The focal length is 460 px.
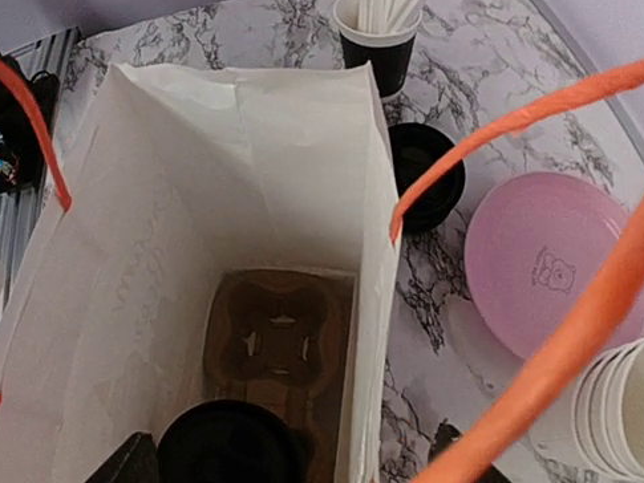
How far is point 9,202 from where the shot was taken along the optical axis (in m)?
0.472

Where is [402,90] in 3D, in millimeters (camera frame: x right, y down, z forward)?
(95, -173, 504)

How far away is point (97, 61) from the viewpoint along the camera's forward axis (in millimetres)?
571

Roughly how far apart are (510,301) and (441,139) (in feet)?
0.516

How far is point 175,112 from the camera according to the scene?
18.6cm

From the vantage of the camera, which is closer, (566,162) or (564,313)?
(564,313)

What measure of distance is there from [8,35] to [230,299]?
64.4 cm

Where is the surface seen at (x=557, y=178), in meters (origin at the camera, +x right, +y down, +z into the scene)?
(0.237, -0.061, 0.417)

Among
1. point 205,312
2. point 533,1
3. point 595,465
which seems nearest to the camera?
point 595,465

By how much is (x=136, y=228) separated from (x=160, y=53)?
45.8 cm

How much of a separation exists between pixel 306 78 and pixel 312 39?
0.438m

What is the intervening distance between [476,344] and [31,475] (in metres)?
0.345

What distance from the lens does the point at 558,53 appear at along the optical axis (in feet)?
1.730

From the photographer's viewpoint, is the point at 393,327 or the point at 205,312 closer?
the point at 205,312

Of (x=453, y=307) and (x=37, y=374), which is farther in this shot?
(x=453, y=307)

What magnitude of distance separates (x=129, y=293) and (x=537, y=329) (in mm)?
333

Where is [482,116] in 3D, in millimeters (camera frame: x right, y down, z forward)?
(183, -139, 483)

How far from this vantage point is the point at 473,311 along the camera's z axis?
0.390m

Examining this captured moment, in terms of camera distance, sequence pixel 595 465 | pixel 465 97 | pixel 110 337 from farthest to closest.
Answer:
pixel 465 97 → pixel 595 465 → pixel 110 337

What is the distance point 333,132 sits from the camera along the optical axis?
0.624 feet

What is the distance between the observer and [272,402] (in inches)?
12.96

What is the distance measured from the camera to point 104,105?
16.3cm

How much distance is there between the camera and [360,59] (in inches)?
17.23
